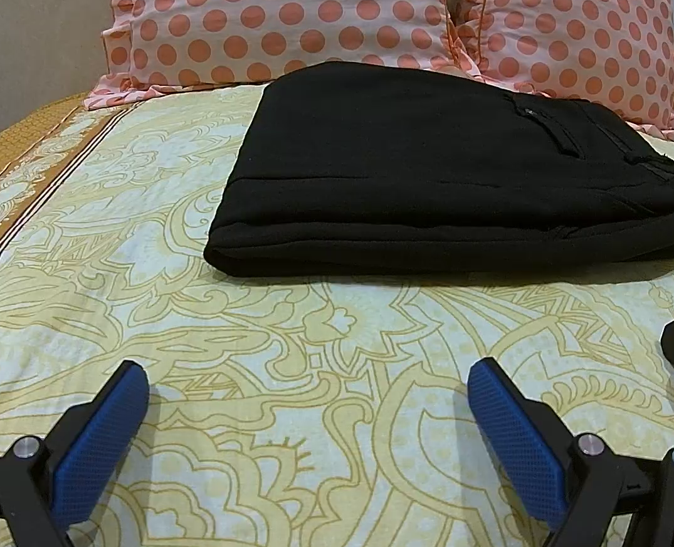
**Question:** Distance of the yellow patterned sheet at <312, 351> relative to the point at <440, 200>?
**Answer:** 0.082 meters

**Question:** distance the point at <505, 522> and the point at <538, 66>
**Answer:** 0.501 meters

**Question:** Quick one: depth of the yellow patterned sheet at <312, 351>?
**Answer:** 0.132 meters

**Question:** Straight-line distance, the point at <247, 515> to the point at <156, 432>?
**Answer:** 0.040 meters

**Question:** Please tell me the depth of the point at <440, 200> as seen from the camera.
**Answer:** 0.157 meters

